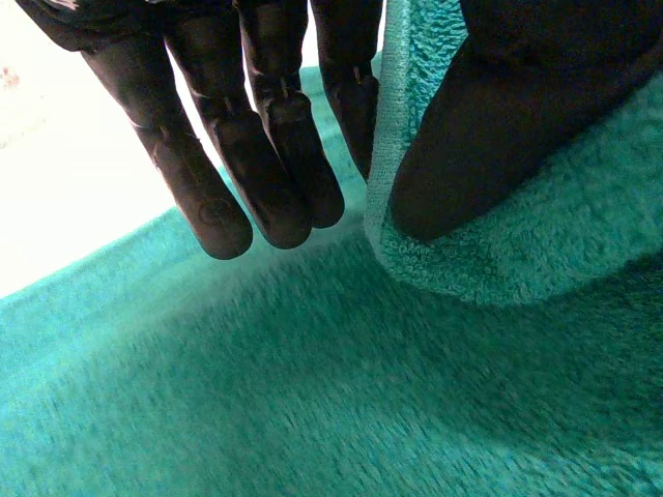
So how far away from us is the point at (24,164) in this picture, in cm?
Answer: 45.4 centimetres
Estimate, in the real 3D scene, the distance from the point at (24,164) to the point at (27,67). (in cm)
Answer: 21.8 centimetres
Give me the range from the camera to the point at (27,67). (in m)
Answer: 0.572 metres
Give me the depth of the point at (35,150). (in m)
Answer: 0.483 metres
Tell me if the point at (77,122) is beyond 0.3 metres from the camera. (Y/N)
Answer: Y
